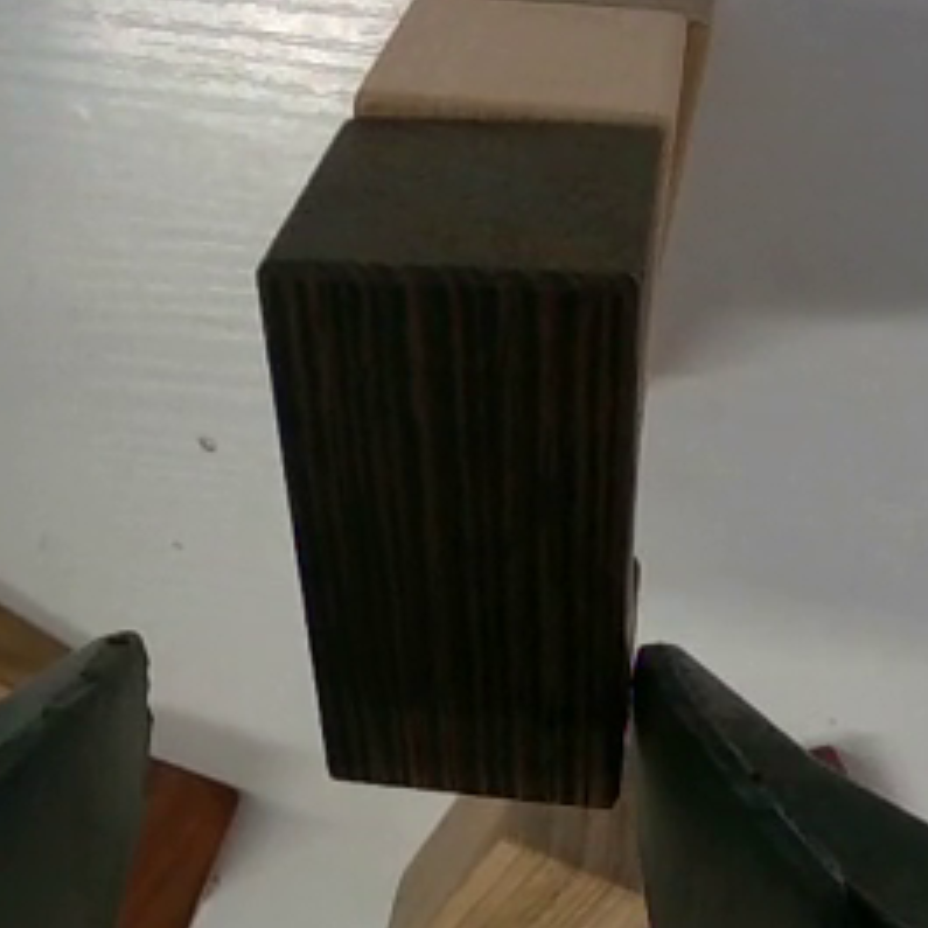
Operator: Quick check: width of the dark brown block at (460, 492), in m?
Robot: Approx. 0.029 meters
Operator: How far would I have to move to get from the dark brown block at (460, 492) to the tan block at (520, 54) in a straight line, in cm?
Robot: Approx. 4.7 centimeters
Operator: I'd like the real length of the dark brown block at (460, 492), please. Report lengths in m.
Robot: Approx. 0.064 meters
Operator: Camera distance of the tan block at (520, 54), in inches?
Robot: Approx. 5.2 inches
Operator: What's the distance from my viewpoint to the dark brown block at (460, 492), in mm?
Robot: Approx. 115 millimeters
